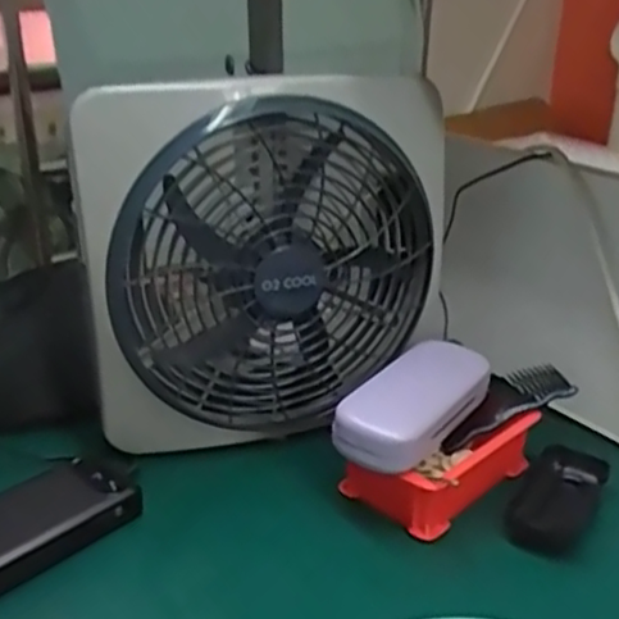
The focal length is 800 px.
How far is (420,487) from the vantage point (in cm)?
55.7

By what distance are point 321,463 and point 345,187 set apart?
22.1cm

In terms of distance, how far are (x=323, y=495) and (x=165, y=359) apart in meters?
0.163

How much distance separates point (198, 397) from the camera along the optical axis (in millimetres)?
665

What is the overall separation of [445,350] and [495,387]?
0.055 m

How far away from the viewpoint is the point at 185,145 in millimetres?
579

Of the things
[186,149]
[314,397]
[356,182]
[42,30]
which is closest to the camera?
[186,149]

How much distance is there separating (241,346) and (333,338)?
81 mm

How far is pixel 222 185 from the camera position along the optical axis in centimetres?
59.4

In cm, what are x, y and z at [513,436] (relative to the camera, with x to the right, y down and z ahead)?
(15.9, 9.9, 62.5)

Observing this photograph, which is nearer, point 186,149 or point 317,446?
point 186,149

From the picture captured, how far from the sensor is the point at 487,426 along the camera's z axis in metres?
0.651

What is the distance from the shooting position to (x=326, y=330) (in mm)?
665

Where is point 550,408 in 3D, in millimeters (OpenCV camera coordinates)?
(197, 81, 655)

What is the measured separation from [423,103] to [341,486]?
306 millimetres

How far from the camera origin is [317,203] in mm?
627

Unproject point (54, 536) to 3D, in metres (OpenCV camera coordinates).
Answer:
(-0.178, 0.159, 0.550)

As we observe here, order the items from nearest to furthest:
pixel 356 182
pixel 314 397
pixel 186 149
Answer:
1. pixel 186 149
2. pixel 356 182
3. pixel 314 397

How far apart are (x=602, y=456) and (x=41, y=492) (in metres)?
0.445

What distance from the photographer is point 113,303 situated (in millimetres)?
608

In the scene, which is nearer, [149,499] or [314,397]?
[149,499]

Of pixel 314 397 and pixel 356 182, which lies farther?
pixel 314 397

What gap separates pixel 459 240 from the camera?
750 mm
